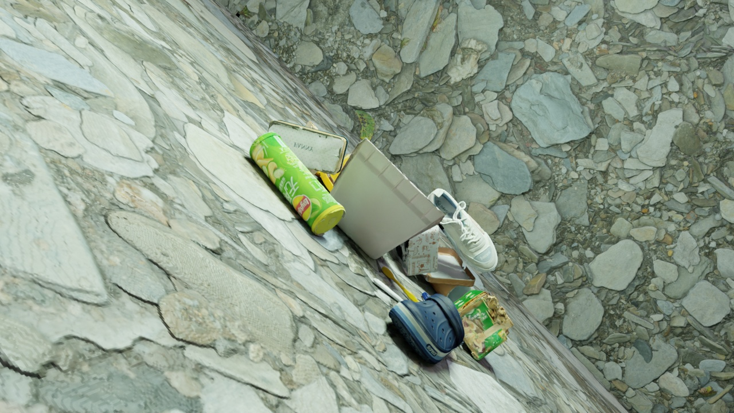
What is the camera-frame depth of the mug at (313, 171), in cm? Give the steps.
Edges: (310, 121), (316, 173)
Physical size across the line of sight: about 12.3 cm
Size in the image = sqrt((316 - 310)^2 + (173 - 121)^2) = 52 px
Focal length: about 530 px
Depth = focal length * physical size / size in the image = 530 * 12.3 / 52 = 125.4 cm
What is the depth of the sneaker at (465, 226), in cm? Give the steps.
Edges: (435, 189), (493, 270)
Physical size across the line of sight: about 24.4 cm
Size in the image = sqrt((493 - 435)^2 + (270 - 189)^2) = 100 px
Depth = focal length * physical size / size in the image = 530 * 24.4 / 100 = 129.3 cm
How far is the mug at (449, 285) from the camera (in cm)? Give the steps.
Edges: (426, 280), (474, 279)
Physical size across the line of sight: about 12.7 cm
Size in the image = sqrt((474 - 426)^2 + (280 - 279)^2) = 48 px
Depth = focal length * physical size / size in the image = 530 * 12.7 / 48 = 140.2 cm
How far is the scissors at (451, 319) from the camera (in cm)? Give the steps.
Edges: (425, 292), (458, 345)
Physical size across the line of sight: about 14.1 cm
Size in the image = sqrt((458 - 425)^2 + (345 - 292)^2) = 62 px
Depth = focal length * physical size / size in the image = 530 * 14.1 / 62 = 120.5 cm
